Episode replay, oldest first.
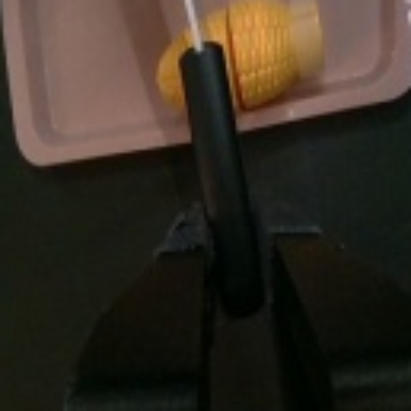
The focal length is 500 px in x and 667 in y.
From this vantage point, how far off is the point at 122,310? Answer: 91 mm
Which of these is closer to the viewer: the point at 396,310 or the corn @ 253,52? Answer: the point at 396,310
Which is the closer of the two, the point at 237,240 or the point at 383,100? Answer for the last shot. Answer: the point at 237,240
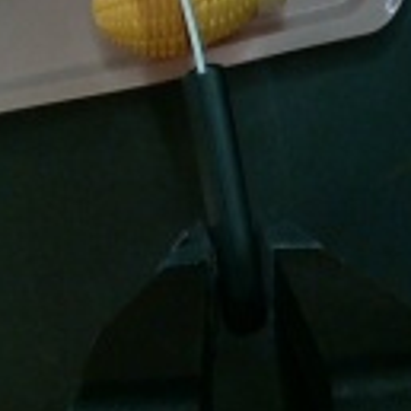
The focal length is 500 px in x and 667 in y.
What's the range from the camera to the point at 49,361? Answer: 236 mm
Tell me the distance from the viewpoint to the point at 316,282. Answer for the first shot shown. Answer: 97 mm
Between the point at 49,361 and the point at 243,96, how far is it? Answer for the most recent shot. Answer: 127 mm
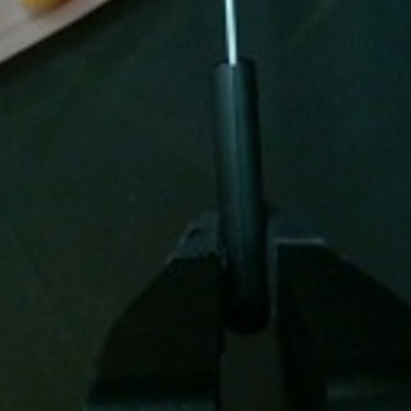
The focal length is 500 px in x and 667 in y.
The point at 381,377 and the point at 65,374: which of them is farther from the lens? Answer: the point at 65,374
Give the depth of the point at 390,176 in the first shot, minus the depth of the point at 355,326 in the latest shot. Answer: 147 mm
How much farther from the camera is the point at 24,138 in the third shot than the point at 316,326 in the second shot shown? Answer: 173 mm
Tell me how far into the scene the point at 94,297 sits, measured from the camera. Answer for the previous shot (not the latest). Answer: 231 mm
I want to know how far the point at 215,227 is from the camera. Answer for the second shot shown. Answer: 123 mm
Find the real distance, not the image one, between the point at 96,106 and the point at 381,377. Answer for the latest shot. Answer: 198 mm
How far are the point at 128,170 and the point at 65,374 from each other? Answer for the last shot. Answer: 89 mm
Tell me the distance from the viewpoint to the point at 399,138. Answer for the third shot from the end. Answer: 230 mm
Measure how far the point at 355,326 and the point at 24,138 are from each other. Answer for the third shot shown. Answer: 215 mm
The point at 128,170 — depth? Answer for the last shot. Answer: 246 mm
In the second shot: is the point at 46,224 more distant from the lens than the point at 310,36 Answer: yes
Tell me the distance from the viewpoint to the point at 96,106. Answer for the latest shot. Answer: 246 mm
